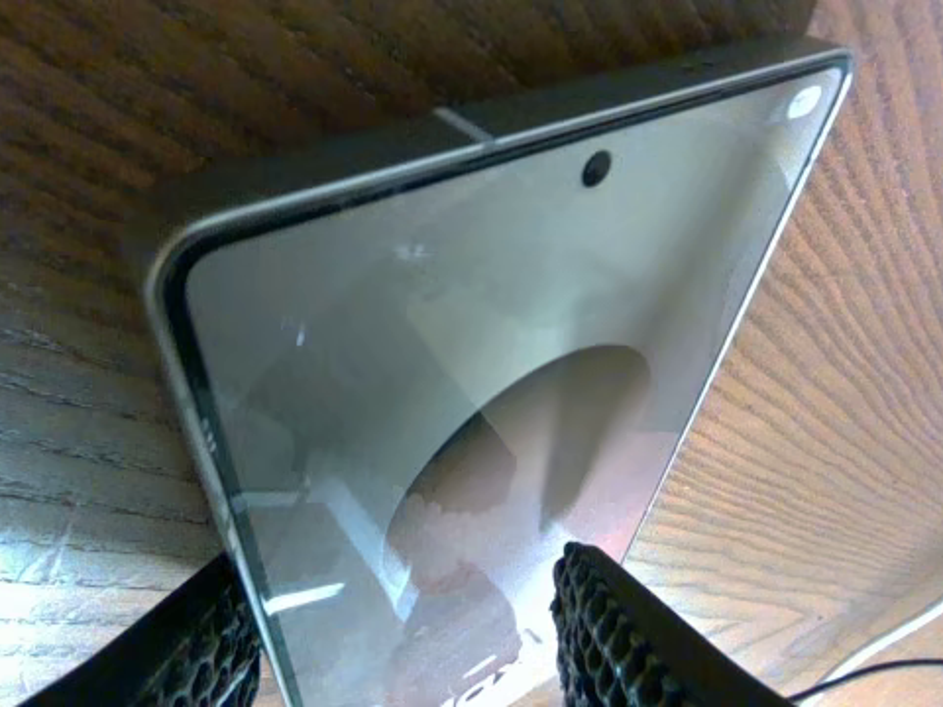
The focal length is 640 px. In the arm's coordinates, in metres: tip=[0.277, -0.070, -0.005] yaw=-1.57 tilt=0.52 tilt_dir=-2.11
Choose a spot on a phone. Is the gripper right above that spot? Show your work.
Phone: at (448, 291)
Where the gripper would land: (397, 564)
Error right in the image ≈ 0.006 m
Error up in the image ≈ 0.050 m
Image right, in the arm's axes = (cos(yaw), sin(yaw)) = (cos(-1.57), sin(-1.57)) = (0.001, -1.000)
Image up, in the arm's axes = (-sin(yaw), cos(yaw)) = (1.000, 0.001)
Move = error right * image right + error up * image up = 0.006 * (0.001, -1.000) + 0.050 * (1.000, 0.001) = (0.050, -0.006) m
Target = tip + move = (0.277, -0.070) + (0.050, -0.006) = (0.327, -0.076) m
Distance to move = sqrt(0.050^2 + (-0.006)^2) = 0.050 m
Lined up (within 0.02 m)? 0.050 >= 0.02, so no
